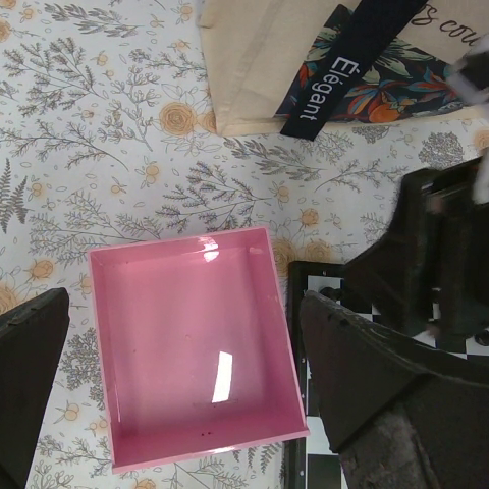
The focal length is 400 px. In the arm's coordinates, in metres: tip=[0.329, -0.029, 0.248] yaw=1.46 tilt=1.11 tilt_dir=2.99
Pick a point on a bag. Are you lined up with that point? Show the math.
Bag: pixel (265, 46)
Spot straight below the gripper: (162, 327)
Offset right in the image ≈ 0.076 m
Offset up in the image ≈ 0.224 m
Image right, in the arm's axes = (cos(yaw), sin(yaw)) = (cos(1.46), sin(1.46)) = (0.111, 0.994)
Image up, in the arm's axes = (-sin(yaw), cos(yaw)) = (-0.994, 0.111)
Move = offset right * image right + offset up * image up = 0.076 * (0.111, 0.994) + 0.224 * (-0.994, 0.111) = (-0.214, 0.100) m
Target = tip + move = (0.329, -0.029) + (-0.214, 0.100) = (0.115, 0.071) m
Length of the move = sqrt((-0.214)^2 + 0.100^2) = 0.236 m
Lined up (within 0.02 m)? 0.236 >= 0.02, so no
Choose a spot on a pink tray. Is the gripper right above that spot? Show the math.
Pink tray: pixel (200, 371)
Spot straight below the gripper: (162, 327)
Offset right in the image ≈ 0.037 m
Offset up in the image ≈ -0.040 m
Image right, in the arm's axes = (cos(yaw), sin(yaw)) = (cos(1.46), sin(1.46)) = (0.111, 0.994)
Image up, in the arm's axes = (-sin(yaw), cos(yaw)) = (-0.994, 0.111)
Move = offset right * image right + offset up * image up = 0.037 * (0.111, 0.994) + (-0.040) * (-0.994, 0.111) = (0.044, 0.032) m
Target = tip + move = (0.329, -0.029) + (0.044, 0.032) = (0.373, 0.003) m
Length of the move = sqrt(0.044^2 + 0.032^2) = 0.054 m
Lined up (within 0.02 m)? 0.054 >= 0.02, so no
